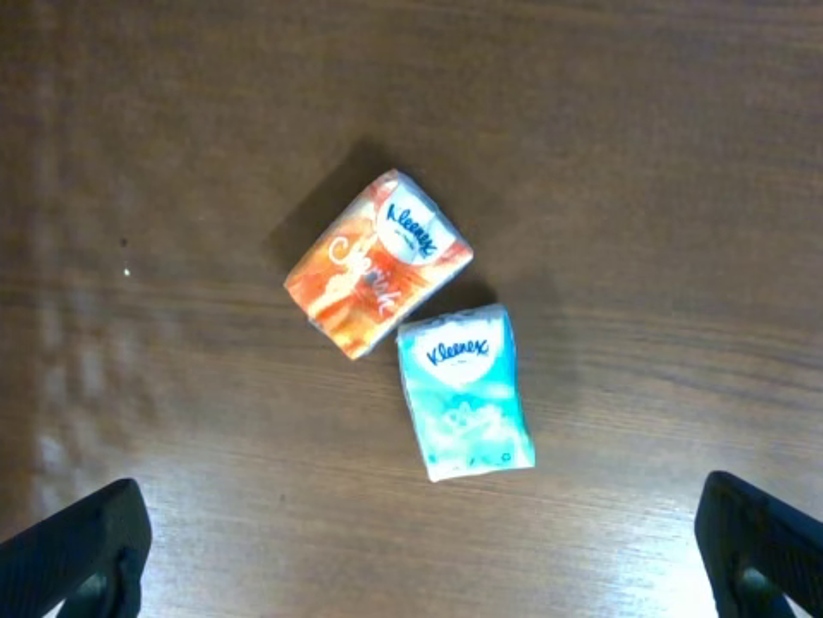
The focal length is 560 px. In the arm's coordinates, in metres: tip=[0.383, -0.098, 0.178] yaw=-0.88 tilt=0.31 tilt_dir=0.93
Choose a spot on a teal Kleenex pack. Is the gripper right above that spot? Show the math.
Teal Kleenex pack: pixel (456, 349)
Spot straight below the gripper: (451, 330)
Offset right in the picture: about 0.002 m
Offset up in the picture: about -0.008 m
Picture right, in the arm's axes = (cos(yaw), sin(yaw)) = (cos(-0.88), sin(-0.88)) = (0.637, -0.771)
Picture up, in the arm's axes = (-sin(yaw), cos(yaw)) = (0.771, 0.637)
Move = offset right * picture right + offset up * picture up = 0.002 * (0.637, -0.771) + (-0.008) * (0.771, 0.637) = (-0.005, -0.007) m
New position = tip + move = (0.383, -0.098) + (-0.005, -0.007) = (0.378, -0.105) m
Length of the move = sqrt((-0.005)^2 + (-0.007)^2) = 0.009 m
Lined up (within 0.02 m)? 0.009 < 0.02, so yes
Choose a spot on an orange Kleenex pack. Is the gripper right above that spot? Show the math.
Orange Kleenex pack: pixel (388, 254)
Spot straight below the gripper: (451, 330)
Offset right in the picture: about -0.029 m
Offset up in the picture: about 0.033 m
Picture right, in the arm's axes = (cos(yaw), sin(yaw)) = (cos(-0.88), sin(-0.88)) = (0.637, -0.771)
Picture up, in the arm's axes = (-sin(yaw), cos(yaw)) = (0.771, 0.637)
Move = offset right * picture right + offset up * picture up = -0.029 * (0.637, -0.771) + 0.033 * (0.771, 0.637) = (0.007, 0.043) m
New position = tip + move = (0.383, -0.098) + (0.007, 0.043) = (0.390, -0.055) m
Length of the move = sqrt(0.007^2 + 0.043^2) = 0.044 m
Lined up (within 0.02 m)? 0.044 >= 0.02, so no
